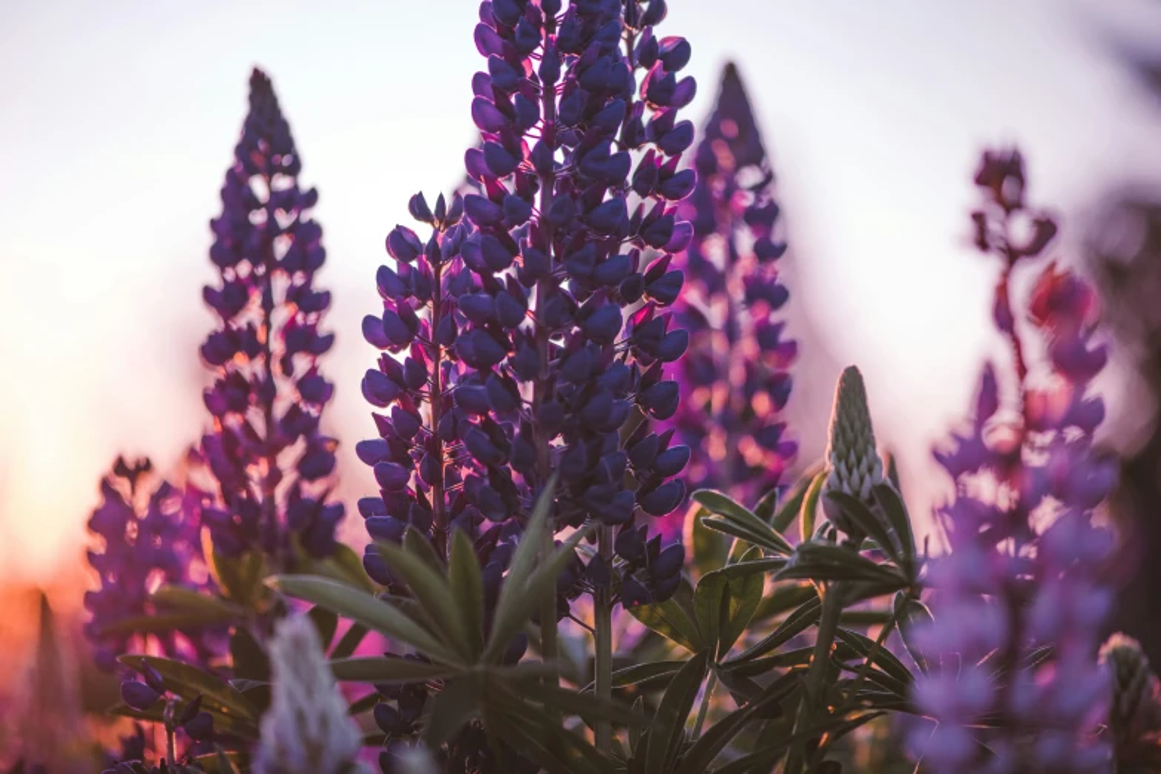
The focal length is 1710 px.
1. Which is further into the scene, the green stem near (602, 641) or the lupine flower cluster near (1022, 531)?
The green stem.
